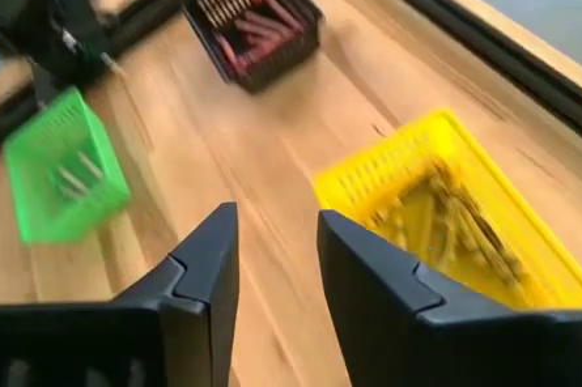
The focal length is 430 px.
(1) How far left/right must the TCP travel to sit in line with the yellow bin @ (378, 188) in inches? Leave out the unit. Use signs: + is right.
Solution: 3.7
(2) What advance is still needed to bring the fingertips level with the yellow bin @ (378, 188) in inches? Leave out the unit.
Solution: 8.3
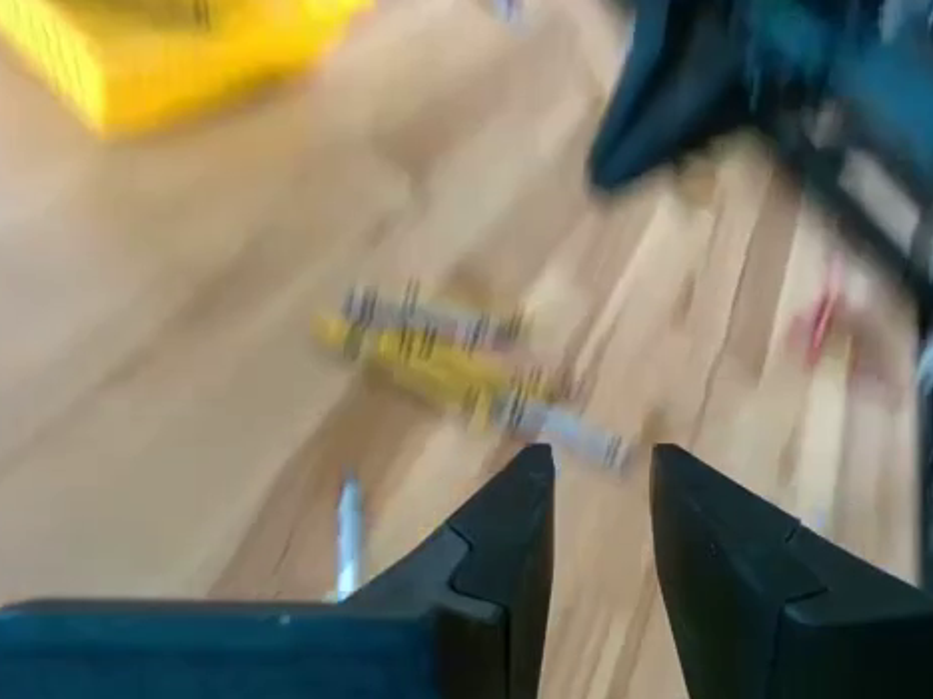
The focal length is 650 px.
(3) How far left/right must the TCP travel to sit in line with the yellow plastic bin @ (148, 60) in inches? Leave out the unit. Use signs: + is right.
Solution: -6.4
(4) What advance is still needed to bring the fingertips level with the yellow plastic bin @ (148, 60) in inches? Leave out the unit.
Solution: 6.6
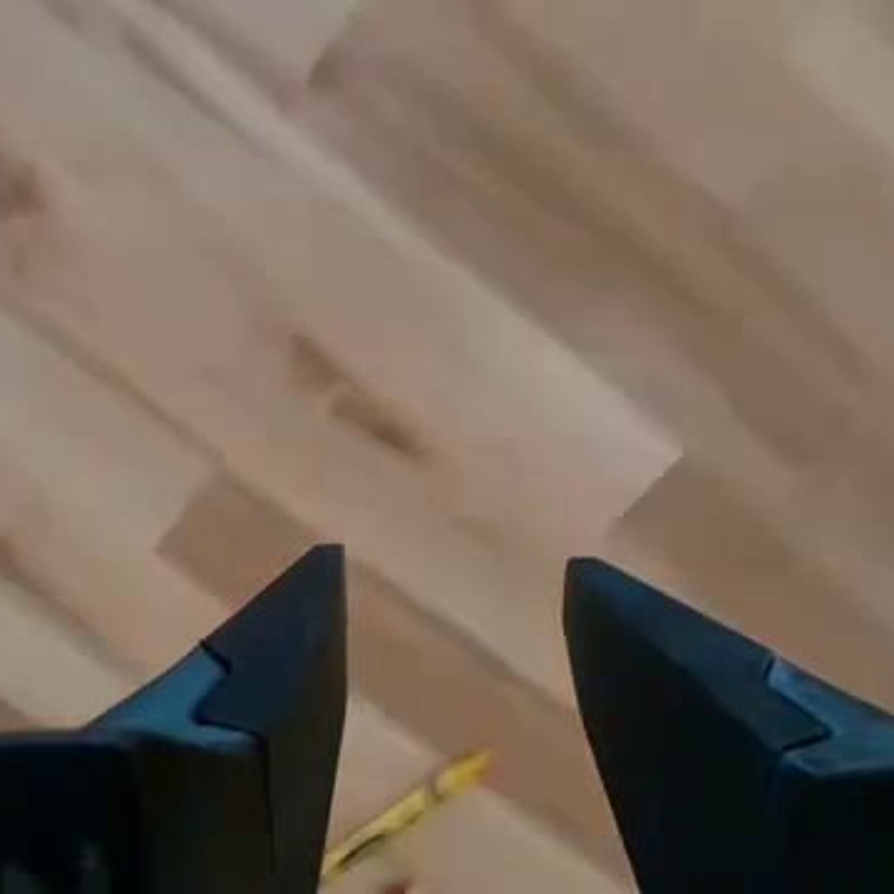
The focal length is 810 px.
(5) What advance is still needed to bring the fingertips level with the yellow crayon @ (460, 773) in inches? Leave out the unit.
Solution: 4.8
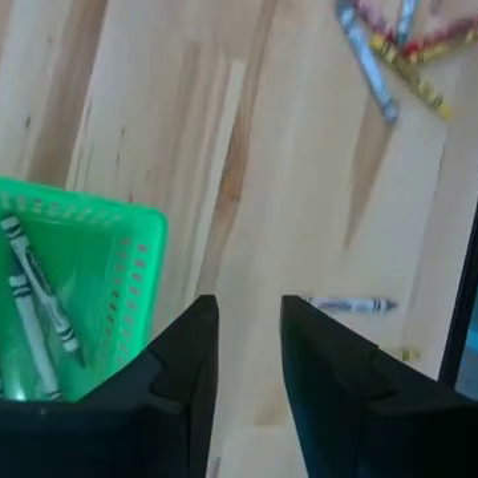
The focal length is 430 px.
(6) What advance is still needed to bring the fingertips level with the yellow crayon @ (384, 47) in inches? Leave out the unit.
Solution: 9.2
